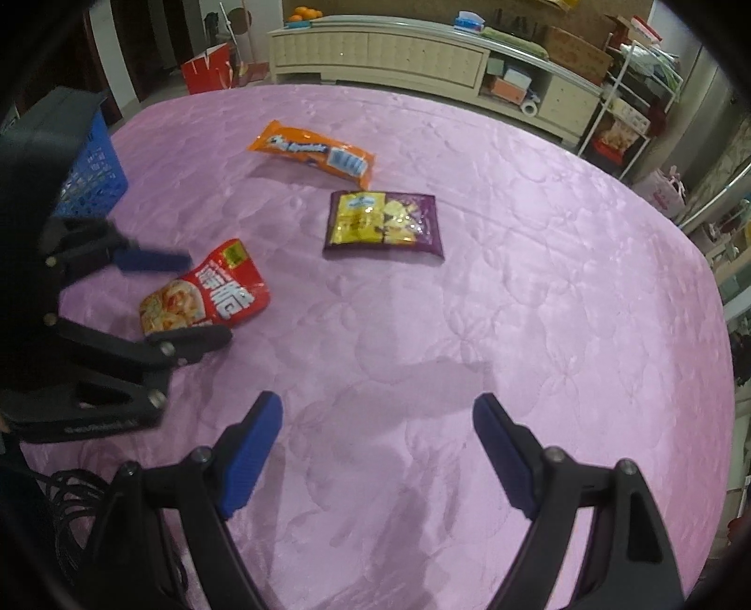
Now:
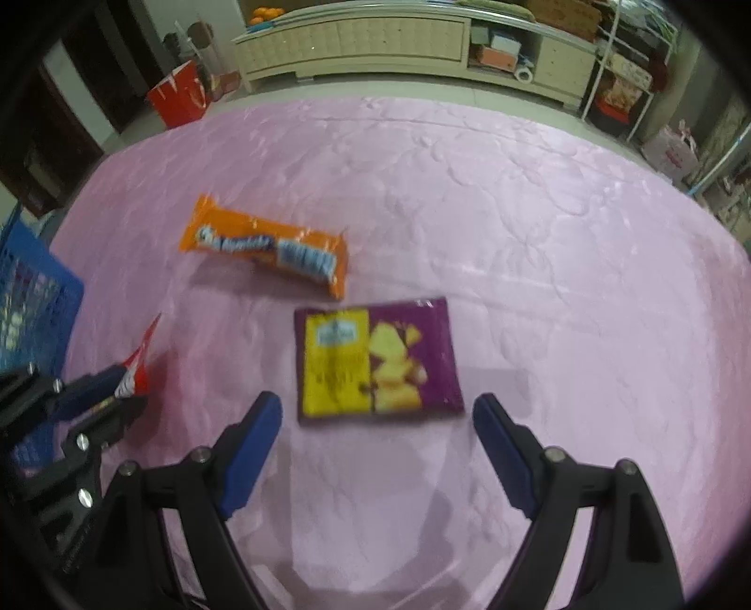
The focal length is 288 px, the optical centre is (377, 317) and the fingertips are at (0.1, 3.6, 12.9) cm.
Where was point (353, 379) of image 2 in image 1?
[371, 223]
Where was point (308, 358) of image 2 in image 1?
[339, 216]
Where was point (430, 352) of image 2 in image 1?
[423, 217]
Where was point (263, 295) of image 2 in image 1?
[308, 185]
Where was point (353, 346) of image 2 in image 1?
[373, 208]
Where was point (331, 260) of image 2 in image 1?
[364, 165]
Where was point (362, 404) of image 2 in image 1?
[375, 237]
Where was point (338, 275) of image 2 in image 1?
[366, 176]
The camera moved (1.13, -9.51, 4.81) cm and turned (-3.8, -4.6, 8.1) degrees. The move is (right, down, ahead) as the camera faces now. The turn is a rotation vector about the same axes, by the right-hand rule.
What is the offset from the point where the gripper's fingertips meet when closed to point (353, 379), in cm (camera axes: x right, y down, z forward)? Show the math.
Same point in image 1: (371, 223)
Lens distortion: small
Without the rotation = (371, 223) rotated by (3.8, 4.6, -8.1) degrees = (379, 202)
Disparity in y = 202 - 379 = -177 px
Pixels from centre = 202 - 317 = -115 px
Depth = (focal length × move down - pixels from centre × move ahead) / disparity = (288 × (-9.51) - (-115) × 4.81) / (-177) = (-2738.88 - (-553.15)) / (-177) = -2185.73 / (-177) = 12.3 cm
Right of the camera = (x - centre x) × depth / focal length = (353 - 377) × 12.3 / 288 = -1.0 cm
Down from the camera = (y - centre y) × depth / focal length = (379 - 317) × 12.3 / 288 = 2.6 cm
Offset = (right, down, depth) - fingertips = (-1.0, 2.6, 12.3) - (0.1, 3.6, 12.9) = (-1.1, -1.0, -0.6) cm
Between the fingers? maybe
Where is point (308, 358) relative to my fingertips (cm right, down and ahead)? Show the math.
Same point in image 1: (339, 216)
Lens distortion: small
Without the rotation = (339, 216) rotated by (3.8, 4.6, -8.1) degrees = (346, 200)
Disparity in y = 200 - 358 = -158 px
Pixels from centre = 200 - 317 = -117 px
Depth = (focal length × move down - pixels from centre × move ahead) / disparity = (288 × (-9.51) - (-117) × 4.81) / (-158) = (-2738.88 - (-562.77)) / (-158) = -2176.11 / (-158) = 13.8 cm
Right of the camera = (x - centre x) × depth / focal length = (308 - 377) × 13.8 / 288 = -3.3 cm
Down from the camera = (y - centre y) × depth / focal length = (358 - 317) × 13.8 / 288 = 2.0 cm
Offset = (right, down, depth) - fingertips = (-3.3, 2.0, 13.8) - (0.1, 3.6, 12.9) = (-3.4, -1.6, 0.9) cm
Between the fingers? maybe
